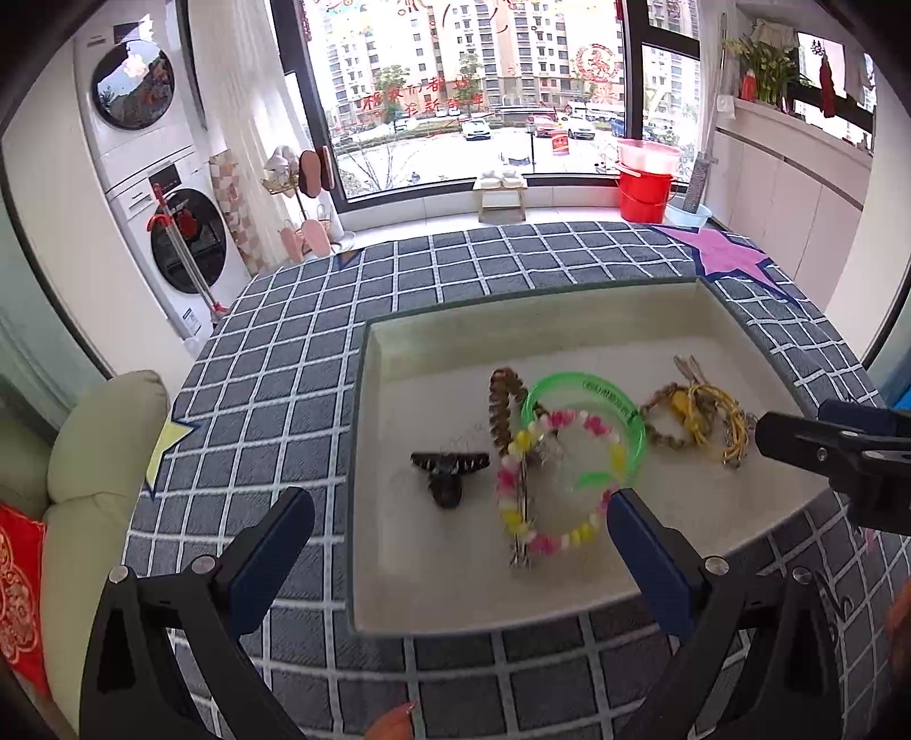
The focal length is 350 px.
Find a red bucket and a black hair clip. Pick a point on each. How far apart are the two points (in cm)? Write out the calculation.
Red bucket: pixel (643, 191), depth ≈ 140.6 cm
Black hair clip: pixel (447, 468), depth ≈ 17.9 cm
Difference across the image ≈ 141.6 cm
Depth difference = 140.6 - 17.9 = 122.7 cm
Straight-line distance = sqrt(difference across the image^2 + depth difference^2) = sqrt(141.6^2 + 122.7^2) = 187.4 cm
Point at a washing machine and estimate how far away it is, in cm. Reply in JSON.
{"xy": [172, 281], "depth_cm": 101.0}
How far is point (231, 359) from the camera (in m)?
0.306
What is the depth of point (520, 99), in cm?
137.1
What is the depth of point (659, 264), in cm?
32.5
